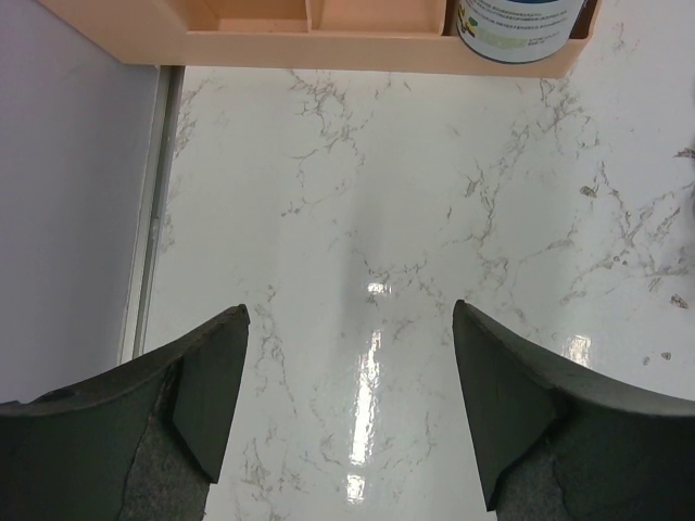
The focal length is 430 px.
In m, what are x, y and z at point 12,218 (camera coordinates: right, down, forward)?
(-0.206, -0.026, 0.255)

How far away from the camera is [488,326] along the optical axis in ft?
0.385

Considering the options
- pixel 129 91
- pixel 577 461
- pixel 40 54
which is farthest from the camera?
pixel 129 91

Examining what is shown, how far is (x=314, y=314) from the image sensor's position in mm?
291

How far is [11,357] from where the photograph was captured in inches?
10.36

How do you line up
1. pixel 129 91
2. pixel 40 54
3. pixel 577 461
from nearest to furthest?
pixel 577 461, pixel 40 54, pixel 129 91

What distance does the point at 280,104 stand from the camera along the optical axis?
0.304 metres

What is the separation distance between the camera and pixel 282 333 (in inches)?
11.56

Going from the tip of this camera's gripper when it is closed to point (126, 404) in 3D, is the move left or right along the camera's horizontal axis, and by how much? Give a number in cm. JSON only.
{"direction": "left", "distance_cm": 3.7}

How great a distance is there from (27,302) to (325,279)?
0.191m

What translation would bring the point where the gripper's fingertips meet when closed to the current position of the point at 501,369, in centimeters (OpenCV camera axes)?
(3.6, 0.7, -4.9)

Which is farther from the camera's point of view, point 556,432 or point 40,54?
point 40,54

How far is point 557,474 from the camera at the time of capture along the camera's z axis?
7.2 cm

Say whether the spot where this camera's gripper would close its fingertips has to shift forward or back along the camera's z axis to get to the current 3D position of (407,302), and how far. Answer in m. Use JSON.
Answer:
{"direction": "forward", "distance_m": 0.133}

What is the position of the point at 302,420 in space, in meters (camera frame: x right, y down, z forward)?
(-0.035, 0.108, 0.288)

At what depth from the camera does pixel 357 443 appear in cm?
28.2

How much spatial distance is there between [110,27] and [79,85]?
0.047 m

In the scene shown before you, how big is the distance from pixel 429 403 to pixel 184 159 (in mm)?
245

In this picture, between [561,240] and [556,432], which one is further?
[561,240]

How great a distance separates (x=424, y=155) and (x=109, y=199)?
0.242 metres

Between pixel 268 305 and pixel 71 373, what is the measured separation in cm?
15.8

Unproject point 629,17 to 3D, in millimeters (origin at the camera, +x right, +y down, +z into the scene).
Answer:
(177, -157, 271)

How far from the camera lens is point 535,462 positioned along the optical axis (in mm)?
81

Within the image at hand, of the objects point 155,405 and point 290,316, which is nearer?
point 155,405

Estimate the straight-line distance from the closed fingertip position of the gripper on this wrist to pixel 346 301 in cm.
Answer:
13.9

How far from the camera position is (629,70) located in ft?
0.882

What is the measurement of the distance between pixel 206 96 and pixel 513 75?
216 mm
